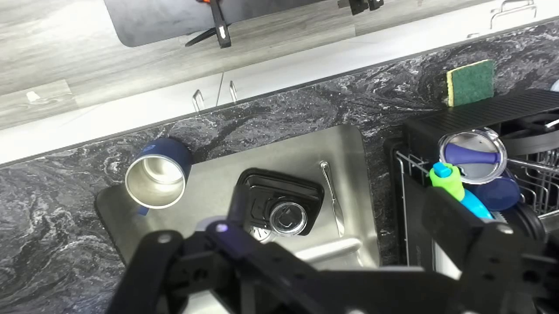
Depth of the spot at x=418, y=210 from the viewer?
around 563 mm

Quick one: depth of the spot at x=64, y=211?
around 598 mm

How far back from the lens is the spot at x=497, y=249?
around 97 mm

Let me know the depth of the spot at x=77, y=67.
around 1233 mm

